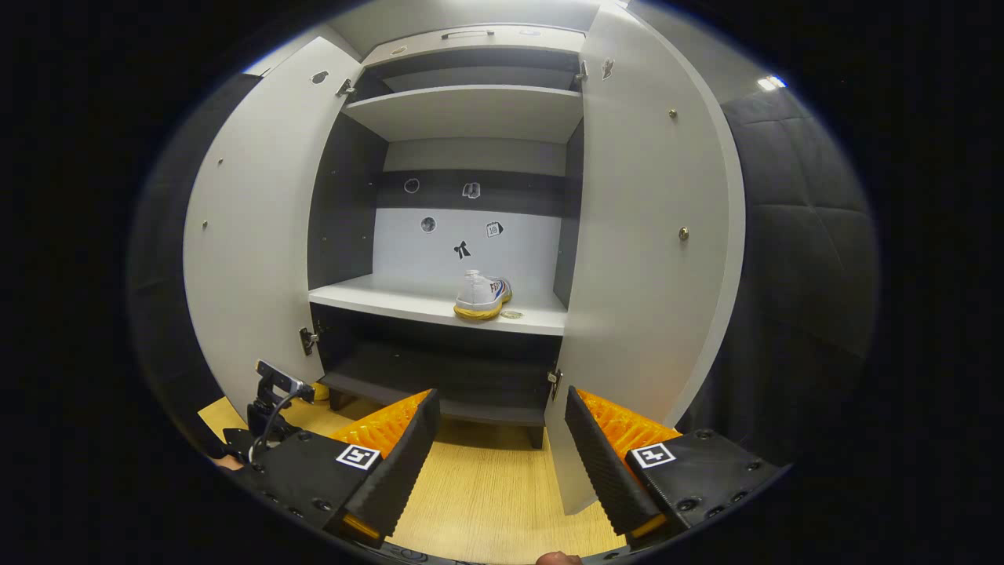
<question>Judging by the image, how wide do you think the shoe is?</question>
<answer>0.065 m</answer>
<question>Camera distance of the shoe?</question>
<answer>0.341 m</answer>
